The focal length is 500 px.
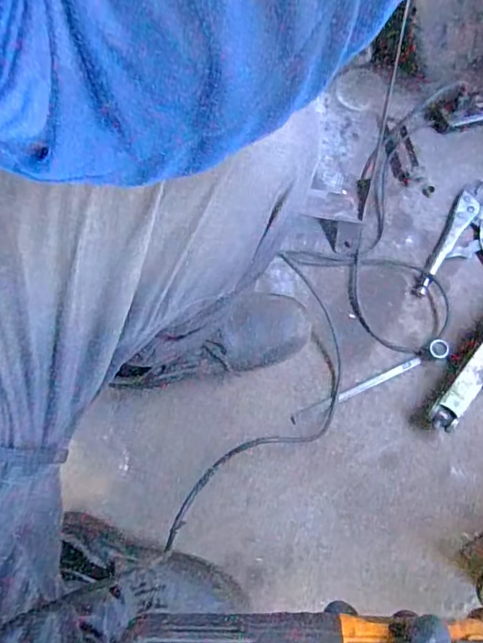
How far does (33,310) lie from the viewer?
1.238ft

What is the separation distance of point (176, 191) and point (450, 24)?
2.024 feet

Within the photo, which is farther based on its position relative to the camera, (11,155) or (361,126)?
(361,126)

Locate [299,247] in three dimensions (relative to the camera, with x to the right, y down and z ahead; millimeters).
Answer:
(103, -114, 782)

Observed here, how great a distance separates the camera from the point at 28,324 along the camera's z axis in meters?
0.38

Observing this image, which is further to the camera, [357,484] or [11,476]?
[357,484]

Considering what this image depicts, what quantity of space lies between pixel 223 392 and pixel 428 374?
307 millimetres

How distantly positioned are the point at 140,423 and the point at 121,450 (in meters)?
0.04

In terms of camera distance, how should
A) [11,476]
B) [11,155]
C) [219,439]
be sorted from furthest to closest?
[219,439], [11,476], [11,155]

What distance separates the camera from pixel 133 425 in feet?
2.50

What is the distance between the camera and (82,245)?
0.36m

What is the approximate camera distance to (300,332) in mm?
695

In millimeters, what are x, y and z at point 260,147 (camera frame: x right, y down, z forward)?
(18, -104, 314)

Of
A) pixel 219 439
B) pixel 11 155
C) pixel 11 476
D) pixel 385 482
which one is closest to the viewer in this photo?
pixel 11 155

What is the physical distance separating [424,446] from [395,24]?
62.3cm

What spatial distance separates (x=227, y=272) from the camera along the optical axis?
14.96 inches

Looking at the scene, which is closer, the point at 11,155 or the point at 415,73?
the point at 11,155

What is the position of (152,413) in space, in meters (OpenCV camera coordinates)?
(-0.115, 0.138, 0.763)

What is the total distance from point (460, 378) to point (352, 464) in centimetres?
19.8

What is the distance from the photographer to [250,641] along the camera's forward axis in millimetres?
220

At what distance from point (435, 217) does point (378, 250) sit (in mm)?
107

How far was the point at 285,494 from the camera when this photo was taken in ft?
2.30

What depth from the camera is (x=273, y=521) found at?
693 millimetres
